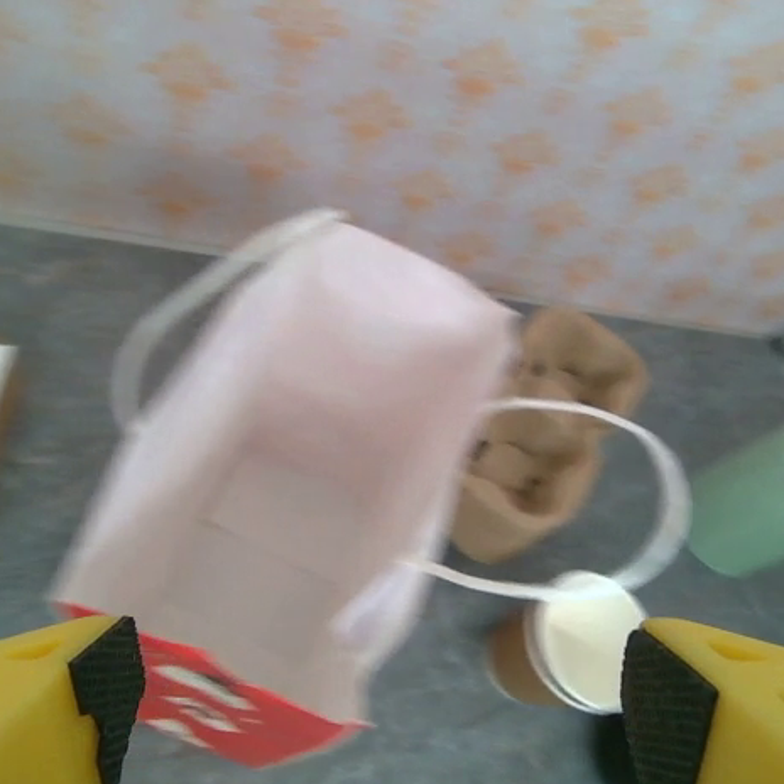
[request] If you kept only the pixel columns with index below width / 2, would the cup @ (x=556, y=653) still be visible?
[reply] No
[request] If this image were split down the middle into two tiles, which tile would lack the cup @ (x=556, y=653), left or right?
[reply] Left
